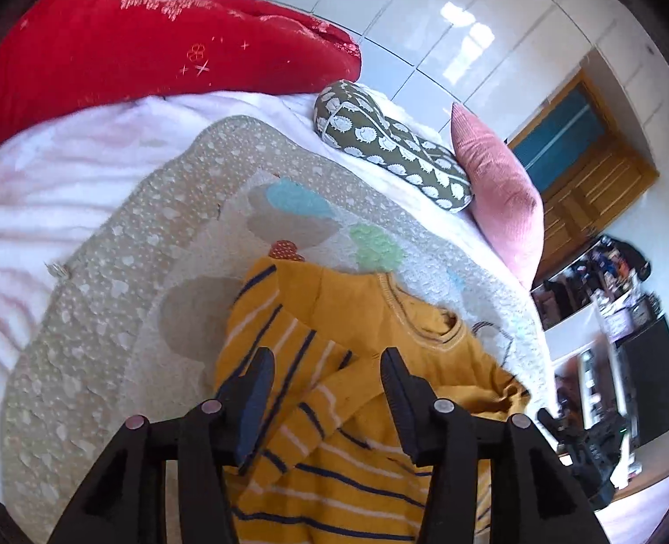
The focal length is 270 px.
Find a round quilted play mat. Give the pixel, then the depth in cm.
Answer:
[123,269], 18.4 cm

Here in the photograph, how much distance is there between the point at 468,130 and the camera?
549mm

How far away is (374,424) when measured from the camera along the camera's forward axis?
204 millimetres

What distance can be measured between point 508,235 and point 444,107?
1602 mm

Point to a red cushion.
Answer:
[132, 62]

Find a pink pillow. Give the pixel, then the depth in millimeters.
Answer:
[501,198], 450 millimeters

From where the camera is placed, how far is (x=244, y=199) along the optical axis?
30.0 cm

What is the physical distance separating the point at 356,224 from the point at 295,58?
1.367ft

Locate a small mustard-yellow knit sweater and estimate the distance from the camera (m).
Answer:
(356, 431), 0.194 m

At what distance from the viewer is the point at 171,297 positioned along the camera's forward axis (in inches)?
7.86

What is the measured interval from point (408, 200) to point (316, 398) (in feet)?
1.428

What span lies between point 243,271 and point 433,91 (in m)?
1.961

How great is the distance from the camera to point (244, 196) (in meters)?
0.302

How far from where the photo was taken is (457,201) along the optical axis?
576 millimetres

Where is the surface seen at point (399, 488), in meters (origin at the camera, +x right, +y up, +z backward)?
(0.056, -0.182, -0.170)

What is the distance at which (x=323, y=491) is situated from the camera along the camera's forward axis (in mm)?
147

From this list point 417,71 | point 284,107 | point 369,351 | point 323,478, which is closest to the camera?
point 323,478

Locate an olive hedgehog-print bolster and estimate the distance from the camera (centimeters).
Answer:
[391,150], 49.0 centimeters

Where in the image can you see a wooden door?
[594,163]

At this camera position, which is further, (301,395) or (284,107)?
(284,107)

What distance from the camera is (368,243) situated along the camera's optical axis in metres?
0.372

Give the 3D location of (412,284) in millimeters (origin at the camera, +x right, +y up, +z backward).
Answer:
(112, -17, -378)

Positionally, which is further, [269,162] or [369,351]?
[269,162]
